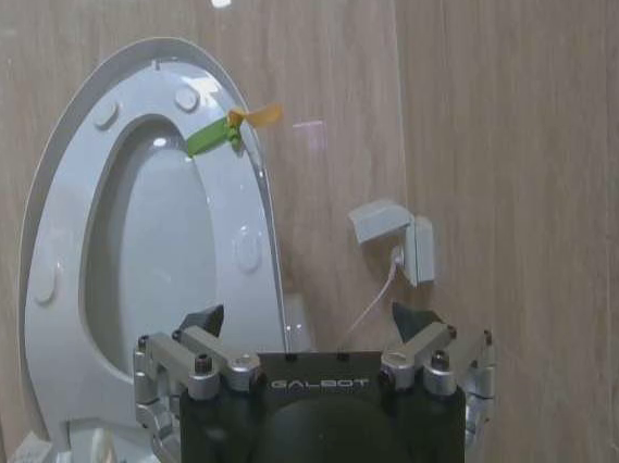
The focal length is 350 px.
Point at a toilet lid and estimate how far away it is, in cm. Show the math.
Position in the image: (126, 213)
Edges: (21, 247), (272, 219)
Size in pixels = √((272 - 21)² + (247 - 219)²) = 253 px
Real size ≈ 38.0 cm
Depth = focal length × real size / size in pixels = 350 × 38.0 / 253 = 52.6 cm
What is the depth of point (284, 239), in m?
0.87
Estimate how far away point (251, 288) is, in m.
0.49
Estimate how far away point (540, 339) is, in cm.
40.3
